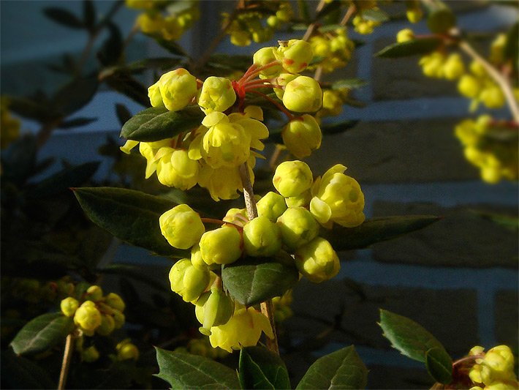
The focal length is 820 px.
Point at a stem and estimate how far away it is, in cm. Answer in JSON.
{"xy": [253, 215], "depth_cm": 16.0}
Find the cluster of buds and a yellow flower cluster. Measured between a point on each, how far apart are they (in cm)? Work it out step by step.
Cluster of buds: at (260, 239), depth ≈ 15.1 cm
Yellow flower cluster: at (95, 312), depth ≈ 21.1 cm
Gap in the image plane ≈ 4.8 cm
Depth gap = 21.1 - 15.1 = 6.0 cm
Straight-line distance = √(gap in the image plane² + depth gap²) = √(4.8² + 6.0²) = 7.7 cm
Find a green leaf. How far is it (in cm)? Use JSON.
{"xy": [376, 231], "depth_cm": 16.4}
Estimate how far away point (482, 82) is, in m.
0.21
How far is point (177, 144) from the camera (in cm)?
16.7
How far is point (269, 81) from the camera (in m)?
0.17
